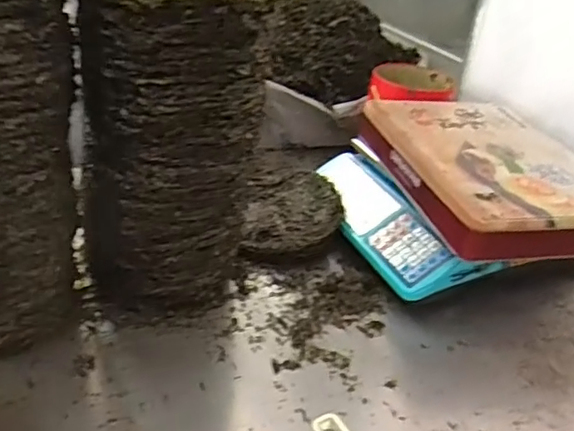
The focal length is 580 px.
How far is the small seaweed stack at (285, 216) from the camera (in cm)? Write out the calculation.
Opposite edges: (244, 214), (344, 214)
Real size ≈ 15.6 cm
Apparent size = 344 − 244 = 100 px
Depth = focal length × real size ÷ apparent size = 580 × 15.6 ÷ 100 = 90.5 cm
